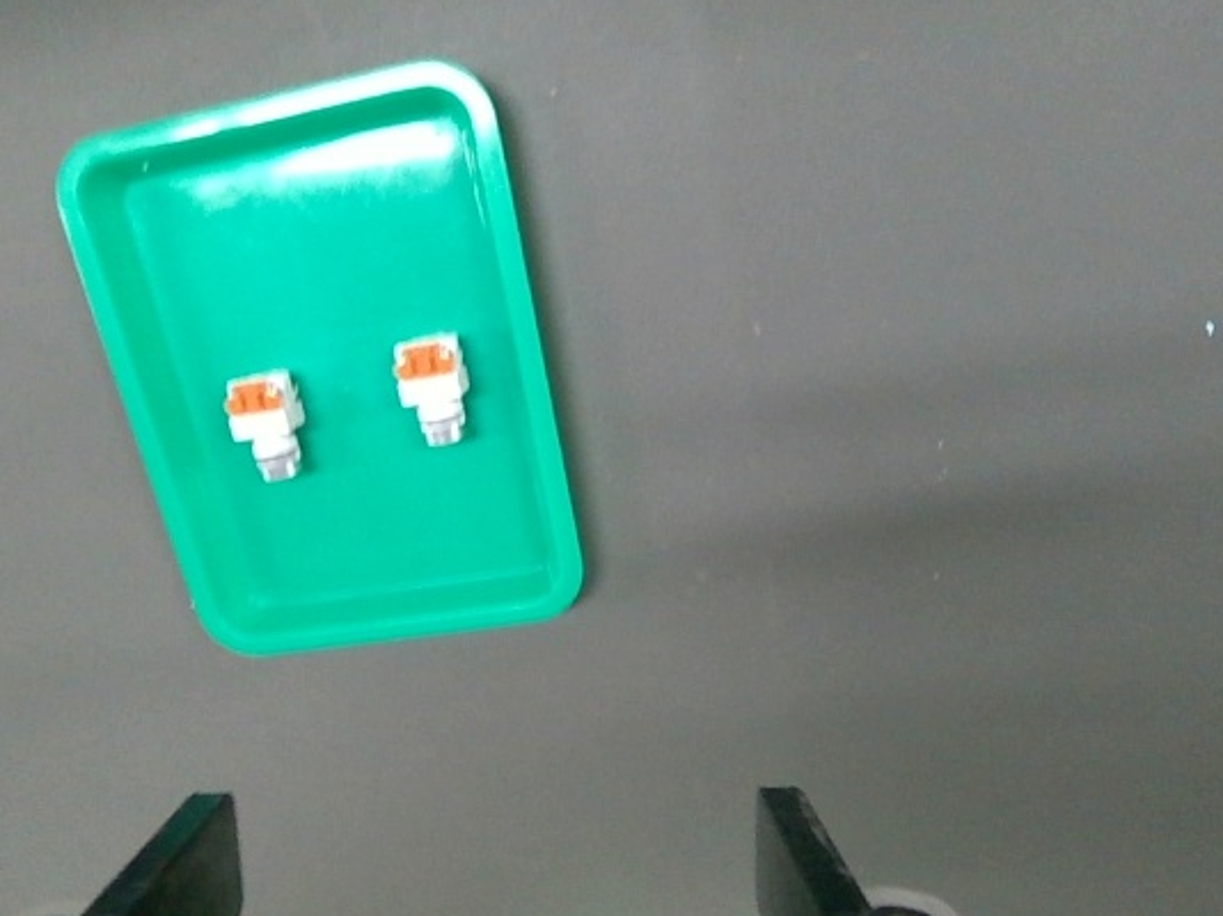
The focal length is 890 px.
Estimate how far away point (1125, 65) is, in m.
0.45
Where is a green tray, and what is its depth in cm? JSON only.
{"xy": [303, 230], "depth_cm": 53.0}
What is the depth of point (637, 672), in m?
0.61
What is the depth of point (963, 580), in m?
0.56
